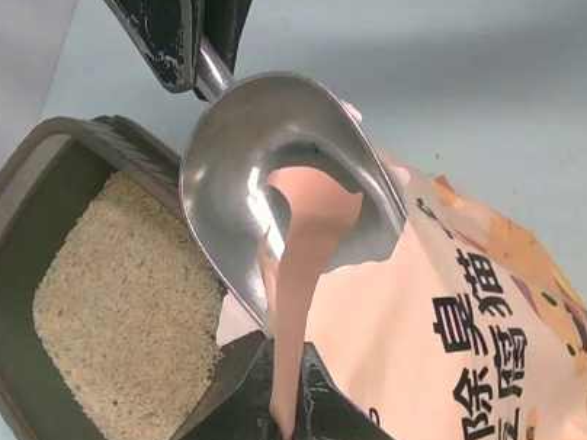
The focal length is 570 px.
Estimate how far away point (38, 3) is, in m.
0.628
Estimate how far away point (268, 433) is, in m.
0.084
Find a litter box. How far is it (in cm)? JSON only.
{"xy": [57, 170], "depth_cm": 52.6}
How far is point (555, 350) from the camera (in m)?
0.234
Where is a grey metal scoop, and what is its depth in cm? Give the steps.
Pixel: (268, 122)
Edges: (186, 212), (352, 117)
Size in the image = √((352 − 186)² + (212 − 117)²) = 191 px
Physical size ≈ 7.5 cm
Depth = focal length × physical size ÷ size in the image = 570 × 7.5 ÷ 191 = 22.4 cm
